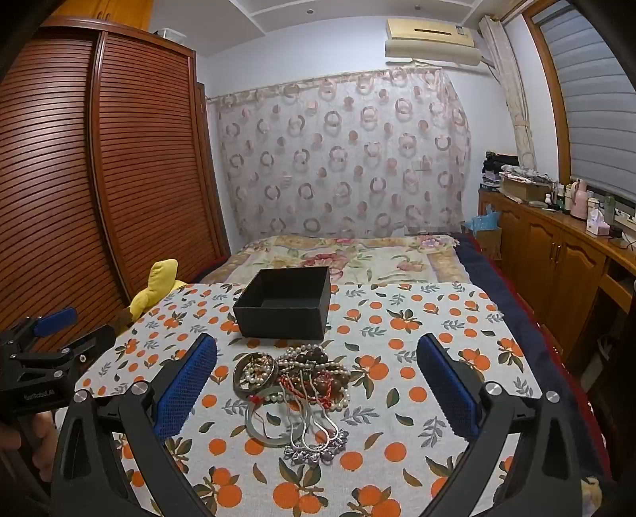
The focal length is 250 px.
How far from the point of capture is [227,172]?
7.251 ft

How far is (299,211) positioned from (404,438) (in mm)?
2208

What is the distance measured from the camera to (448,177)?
1.829 m

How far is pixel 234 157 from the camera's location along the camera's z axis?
213.2 centimetres

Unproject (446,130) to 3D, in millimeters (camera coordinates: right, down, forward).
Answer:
(1123, -1197, 1665)

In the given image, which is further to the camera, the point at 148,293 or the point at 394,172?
the point at 394,172

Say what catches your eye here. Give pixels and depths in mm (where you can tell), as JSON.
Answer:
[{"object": "pale bangle", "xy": [264, 424]}, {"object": "silver chain", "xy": [316, 442]}, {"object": "orange-print tabletop", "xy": [417, 318], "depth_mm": 353}, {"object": "black box", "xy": [284, 308], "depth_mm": 323}]

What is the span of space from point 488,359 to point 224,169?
252.0cm

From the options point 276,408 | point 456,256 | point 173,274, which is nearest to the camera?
point 276,408

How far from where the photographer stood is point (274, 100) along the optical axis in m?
1.843

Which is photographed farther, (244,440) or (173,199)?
(173,199)

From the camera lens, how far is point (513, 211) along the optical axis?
4.297ft

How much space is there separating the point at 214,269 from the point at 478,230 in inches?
72.22

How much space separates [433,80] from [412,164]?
868 millimetres

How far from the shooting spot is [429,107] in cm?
161.8

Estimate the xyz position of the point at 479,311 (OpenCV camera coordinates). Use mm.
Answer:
(269, 71, 335)

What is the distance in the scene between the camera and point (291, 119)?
1906 mm

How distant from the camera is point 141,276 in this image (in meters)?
0.843
